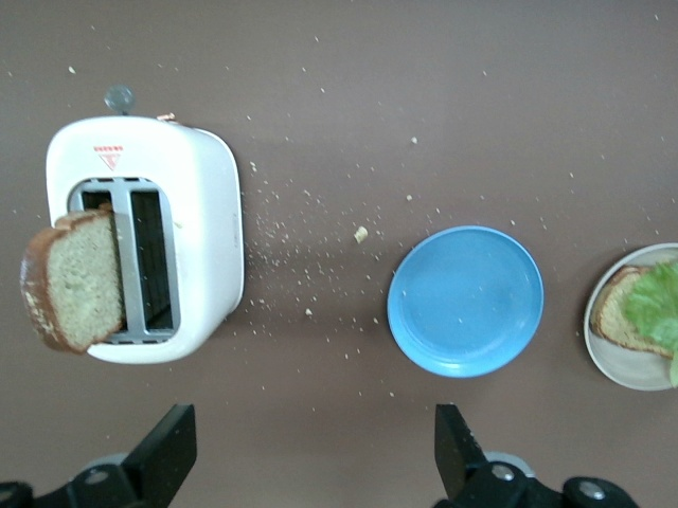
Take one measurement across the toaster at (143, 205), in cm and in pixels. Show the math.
True size ≈ 21.6 cm
Edges: (137, 116), (156, 362)
Apparent size = sqrt((156 - 137)^2 + (362 - 116)^2) = 247 px
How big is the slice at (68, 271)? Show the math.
True size ≈ 10.5 cm
Edges: (62, 217), (78, 352)
Apparent size = sqrt((78 - 62)^2 + (352 - 217)^2) = 136 px
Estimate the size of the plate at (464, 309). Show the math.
True size ≈ 19.7 cm
Edges: (388, 302), (542, 302)
Apparent size = 542 - 388 = 154 px
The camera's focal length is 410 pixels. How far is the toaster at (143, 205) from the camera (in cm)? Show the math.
Depth = focal length * true size / apparent size = 410 * 21.6 / 247 = 35.9 cm
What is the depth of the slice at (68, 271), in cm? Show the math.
Depth = focal length * true size / apparent size = 410 * 10.5 / 136 = 31.7 cm
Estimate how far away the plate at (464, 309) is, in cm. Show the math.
Depth = focal length * true size / apparent size = 410 * 19.7 / 154 = 52.4 cm
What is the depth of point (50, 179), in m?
0.34
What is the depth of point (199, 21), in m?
0.47
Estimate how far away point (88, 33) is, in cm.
46.5
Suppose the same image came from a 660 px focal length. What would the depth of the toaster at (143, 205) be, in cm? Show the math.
Depth = focal length * true size / apparent size = 660 * 21.6 / 247 = 57.7 cm
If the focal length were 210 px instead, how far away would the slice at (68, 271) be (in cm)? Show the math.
Depth = focal length * true size / apparent size = 210 * 10.5 / 136 = 16.2 cm
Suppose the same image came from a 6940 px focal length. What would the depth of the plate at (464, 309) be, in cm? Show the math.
Depth = focal length * true size / apparent size = 6940 * 19.7 / 154 = 887.8 cm
